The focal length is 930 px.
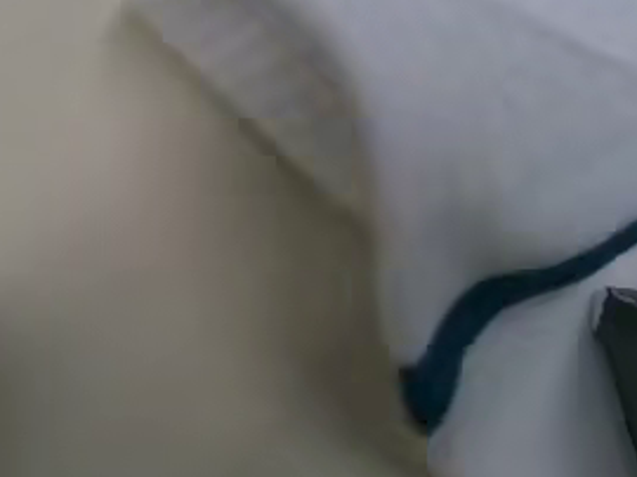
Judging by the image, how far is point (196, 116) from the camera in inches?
4.24

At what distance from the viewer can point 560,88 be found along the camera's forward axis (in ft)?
0.341

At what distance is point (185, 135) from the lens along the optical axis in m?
0.107

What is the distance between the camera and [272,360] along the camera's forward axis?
10.1cm

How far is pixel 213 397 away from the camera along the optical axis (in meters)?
0.099

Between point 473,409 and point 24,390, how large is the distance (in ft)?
0.154

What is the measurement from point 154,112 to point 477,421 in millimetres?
50

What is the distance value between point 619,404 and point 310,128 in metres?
0.043

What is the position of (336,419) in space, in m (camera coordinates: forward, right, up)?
(0.100, 0.002, -0.019)

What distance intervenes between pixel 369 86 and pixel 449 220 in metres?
0.016

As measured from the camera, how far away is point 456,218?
100mm

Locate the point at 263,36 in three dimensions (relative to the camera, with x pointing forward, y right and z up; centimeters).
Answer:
(10.4, -0.6, 2.3)

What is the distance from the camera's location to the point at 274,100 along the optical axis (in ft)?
0.340

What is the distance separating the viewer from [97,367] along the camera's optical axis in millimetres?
99

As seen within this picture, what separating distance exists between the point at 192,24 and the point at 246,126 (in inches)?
0.57

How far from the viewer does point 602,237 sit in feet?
0.343

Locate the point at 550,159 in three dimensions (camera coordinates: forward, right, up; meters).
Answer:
(0.102, 0.024, 0.008)
